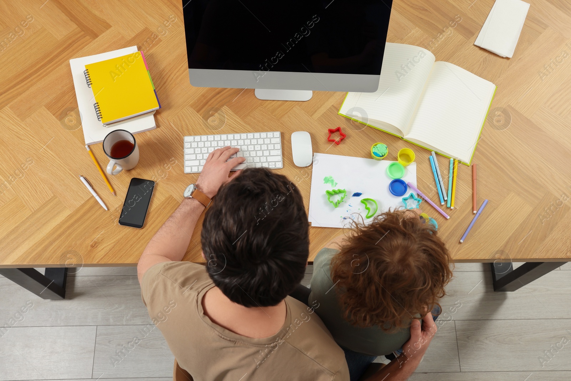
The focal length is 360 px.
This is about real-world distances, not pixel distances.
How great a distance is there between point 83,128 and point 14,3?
61 cm

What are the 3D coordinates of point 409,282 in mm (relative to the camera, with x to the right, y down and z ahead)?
(288, 215, 838)

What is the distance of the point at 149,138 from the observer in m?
1.19

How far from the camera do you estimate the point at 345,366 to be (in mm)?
899

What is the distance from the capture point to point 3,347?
1701 mm

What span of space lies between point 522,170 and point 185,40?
3.86ft

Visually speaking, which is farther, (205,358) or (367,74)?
(367,74)

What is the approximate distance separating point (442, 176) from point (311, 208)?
1.44ft

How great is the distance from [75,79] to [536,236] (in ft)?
5.22

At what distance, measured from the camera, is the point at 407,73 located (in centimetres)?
123

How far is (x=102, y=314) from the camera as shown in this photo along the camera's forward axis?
1754 millimetres

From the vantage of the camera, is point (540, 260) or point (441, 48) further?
point (441, 48)

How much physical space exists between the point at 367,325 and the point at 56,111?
1.19 metres

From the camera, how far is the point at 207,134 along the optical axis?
1206 mm

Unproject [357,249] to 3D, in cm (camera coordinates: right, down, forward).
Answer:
(18, 14, 89)

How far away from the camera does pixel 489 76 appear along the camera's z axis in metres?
1.28

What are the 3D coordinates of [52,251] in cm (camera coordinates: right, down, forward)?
(-69, 18, 106)

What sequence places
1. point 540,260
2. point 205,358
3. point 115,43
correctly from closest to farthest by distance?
point 205,358, point 540,260, point 115,43

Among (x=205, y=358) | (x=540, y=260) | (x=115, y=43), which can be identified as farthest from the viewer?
(x=115, y=43)

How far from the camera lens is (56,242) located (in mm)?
1070

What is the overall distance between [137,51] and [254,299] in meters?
1.00

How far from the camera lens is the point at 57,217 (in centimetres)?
110
